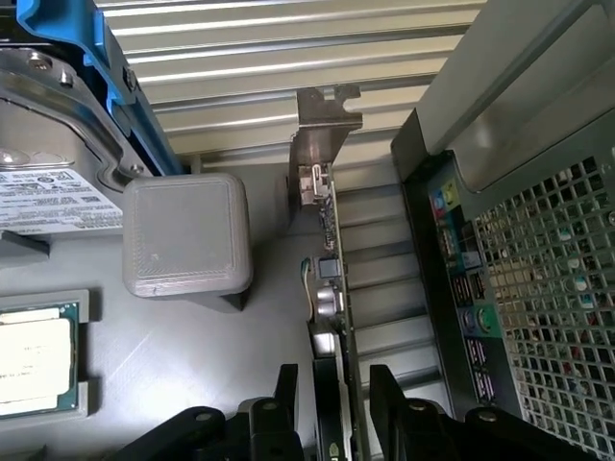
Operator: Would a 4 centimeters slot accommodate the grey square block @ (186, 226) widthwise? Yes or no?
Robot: Yes.
